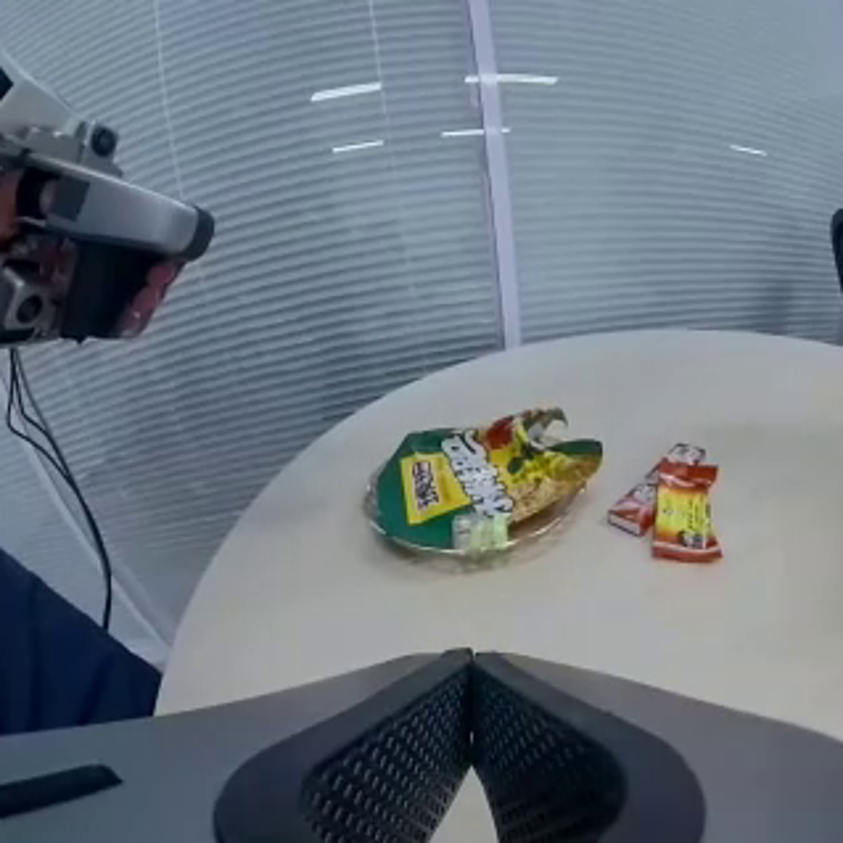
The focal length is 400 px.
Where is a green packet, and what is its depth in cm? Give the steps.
Pixel: (455, 487)
Opposite edges: (375, 507), (598, 463)
Apparent size = √((598 − 375)² + (507 − 463)²) = 227 px
Actual size ≈ 16.0 cm
Depth = focal length × actual size ÷ apparent size = 400 × 16.0 ÷ 227 = 28.2 cm
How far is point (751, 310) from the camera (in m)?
0.850
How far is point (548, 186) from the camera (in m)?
0.638
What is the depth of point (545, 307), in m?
0.747
